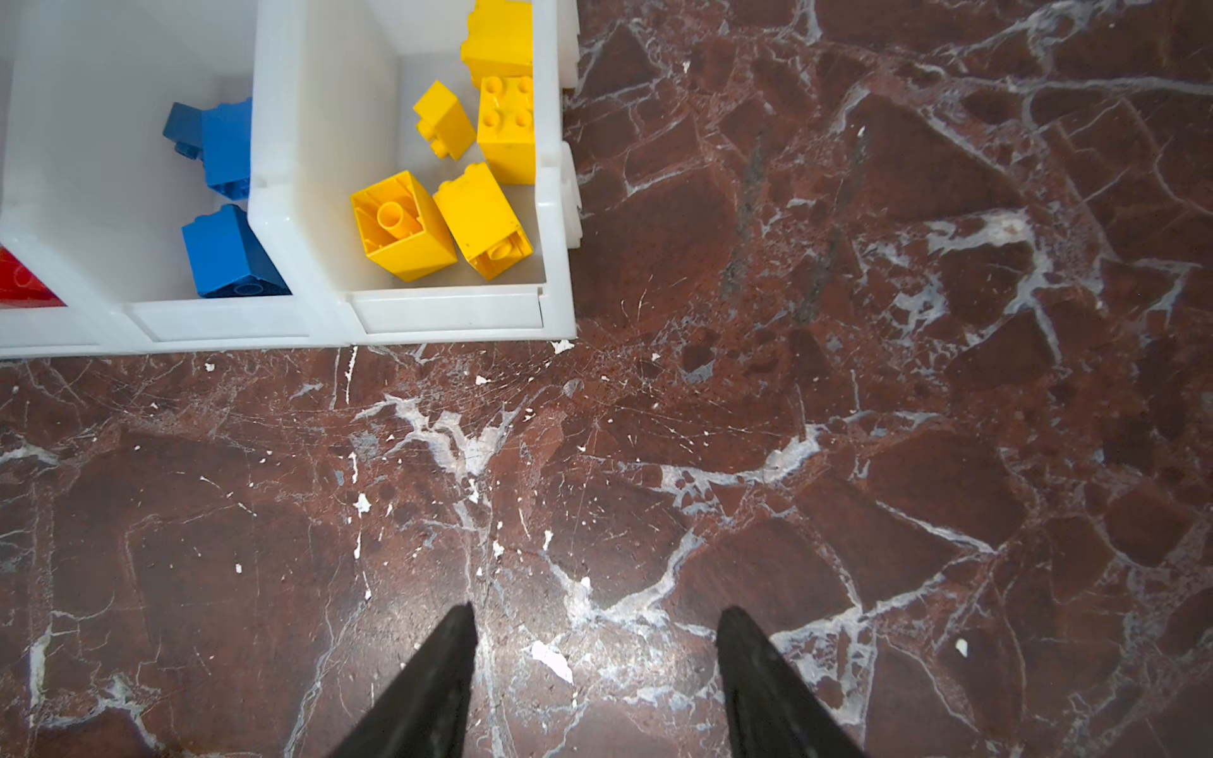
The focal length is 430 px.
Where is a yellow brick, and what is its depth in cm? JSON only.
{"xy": [469, 198], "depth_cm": 21.5}
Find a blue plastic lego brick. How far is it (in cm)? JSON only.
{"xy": [229, 261], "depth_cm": 22.6}
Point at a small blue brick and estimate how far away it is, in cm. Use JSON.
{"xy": [183, 127], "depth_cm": 23.5}
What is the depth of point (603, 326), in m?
0.239
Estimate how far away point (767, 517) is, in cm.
22.2
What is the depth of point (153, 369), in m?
0.264
